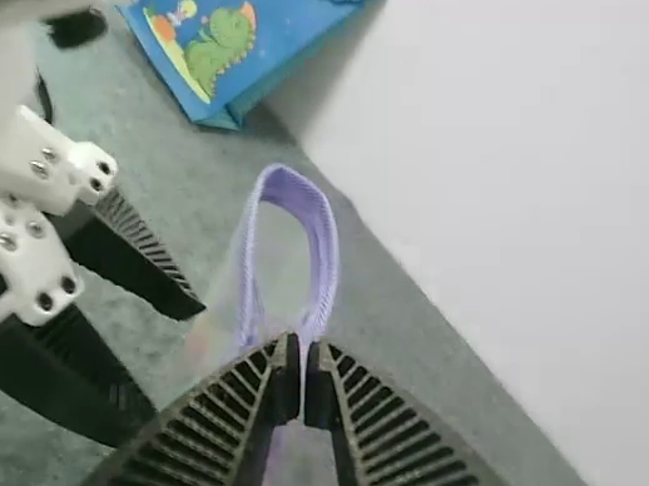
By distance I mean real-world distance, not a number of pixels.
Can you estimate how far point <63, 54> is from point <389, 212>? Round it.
39 cm
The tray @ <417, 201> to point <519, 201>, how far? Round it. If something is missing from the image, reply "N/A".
N/A
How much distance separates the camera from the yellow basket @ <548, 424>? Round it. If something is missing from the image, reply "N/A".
N/A
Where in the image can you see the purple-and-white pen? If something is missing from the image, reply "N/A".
N/A
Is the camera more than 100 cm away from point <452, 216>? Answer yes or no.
no
